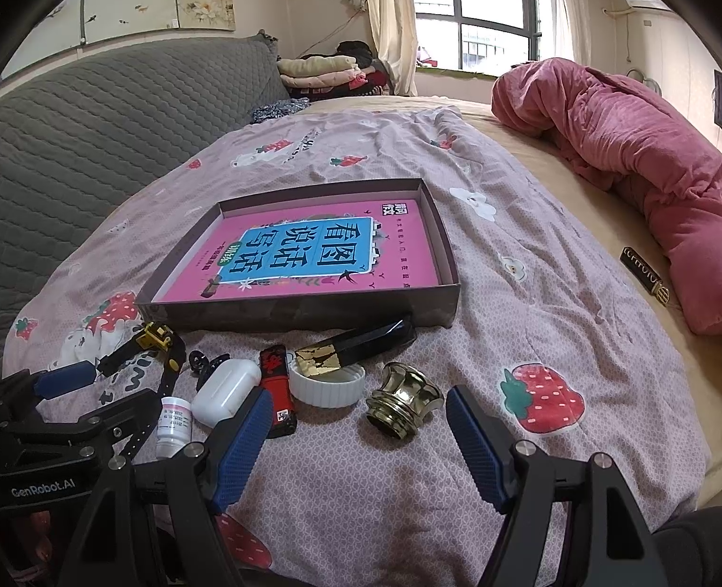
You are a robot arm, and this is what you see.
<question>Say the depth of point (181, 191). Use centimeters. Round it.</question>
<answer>~53 cm</answer>
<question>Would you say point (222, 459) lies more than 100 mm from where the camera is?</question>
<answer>Nope</answer>
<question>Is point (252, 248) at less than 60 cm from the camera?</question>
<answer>Yep</answer>
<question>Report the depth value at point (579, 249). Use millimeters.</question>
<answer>~276 mm</answer>
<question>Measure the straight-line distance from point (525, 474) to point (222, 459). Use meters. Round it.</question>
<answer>~0.09 m</answer>
